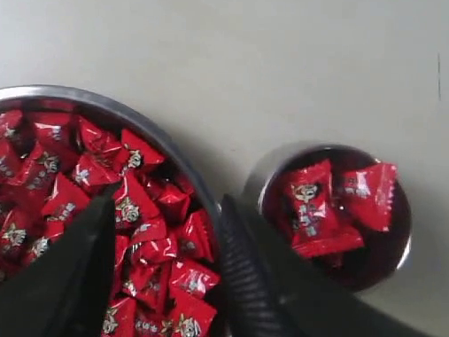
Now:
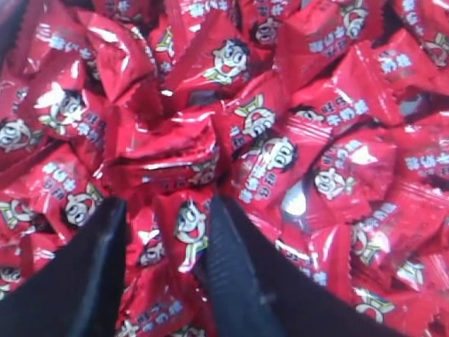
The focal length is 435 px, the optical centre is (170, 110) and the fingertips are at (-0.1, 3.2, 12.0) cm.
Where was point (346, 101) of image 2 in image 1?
[62, 206]
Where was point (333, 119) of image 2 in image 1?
[61, 217]
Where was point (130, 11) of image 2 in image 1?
out of view
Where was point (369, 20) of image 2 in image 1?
[61, 159]
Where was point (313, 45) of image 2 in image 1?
[29, 187]
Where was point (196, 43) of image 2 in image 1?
out of view
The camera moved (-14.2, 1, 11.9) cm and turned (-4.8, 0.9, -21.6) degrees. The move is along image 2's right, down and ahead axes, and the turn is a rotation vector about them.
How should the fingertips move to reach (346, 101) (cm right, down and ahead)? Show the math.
In image 1: (62, 206)
Lens distortion: small
With the camera's turn undone = (62, 206) rotated by (4.8, -0.9, 21.6) degrees = (35, 122)
Shift in x = 35 - 346 = -311 px
Pixels from centre = 35 - 170 = -135 px
Depth = (focal length * move right - pixels from centre * move ahead) / shift = (435 * (-14.2) - (-135) * 11.9) / (-311) = (-6177 - (-1606.5)) / (-311) = -4570.5 / (-311) = 14.7 cm
Right of the camera = (x - centre x) * depth / focal length = (346 - 170) * 14.7 / 435 = 5.9 cm
Down from the camera = (y - centre y) * depth / focal length = (101 - 110) * 14.7 / 435 = -0.3 cm
Offset = (right, down, depth) - fingertips = (5.9, -0.3, 14.7) - (-0.1, 3.2, 12.0) = (6.0, -3.5, 2.7) cm
Between the fingers? no
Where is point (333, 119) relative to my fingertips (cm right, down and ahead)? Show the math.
In image 1: (61, 217)
Lens distortion: small
With the camera's turn undone = (61, 217) rotated by (4.8, -0.9, 21.6) degrees = (30, 132)
Shift in x = 30 - 333 = -303 px
Pixels from centre = 30 - 170 = -140 px
Depth = (focal length * move right - pixels from centre * move ahead) / shift = (435 * (-14.2) - (-140) * 11.9) / (-303) = (-6177 - (-1666)) / (-303) = -4511 / (-303) = 14.9 cm
Right of the camera = (x - centre x) * depth / focal length = (333 - 170) * 14.9 / 435 = 5.6 cm
Down from the camera = (y - centre y) * depth / focal length = (119 - 110) * 14.9 / 435 = 0.3 cm
Offset = (right, down, depth) - fingertips = (5.6, 0.3, 14.9) - (-0.1, 3.2, 12.0) = (5.7, -2.9, 2.9) cm
Between the fingers? no
